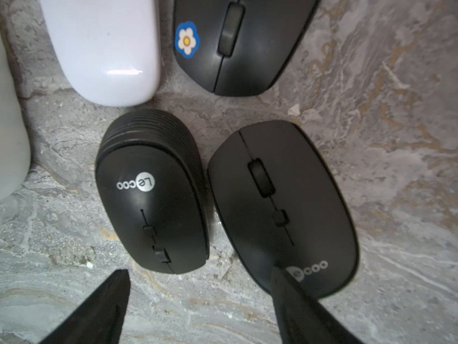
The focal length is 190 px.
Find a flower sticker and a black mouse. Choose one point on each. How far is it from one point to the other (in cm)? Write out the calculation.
Flower sticker: at (187, 41), depth ~ 8.7 cm
Black mouse: at (282, 209), depth ~ 9.2 cm
Gap in the image plane ~ 8.5 cm
Depth gap = 9.2 - 8.7 = 0.5 cm
Total distance = sqrt(gap in the image plane**2 + depth gap**2) = sqrt(8.5**2 + 0.5**2) = 8.5 cm
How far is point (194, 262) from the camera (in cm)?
12.0
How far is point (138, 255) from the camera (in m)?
0.119
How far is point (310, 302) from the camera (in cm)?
6.9
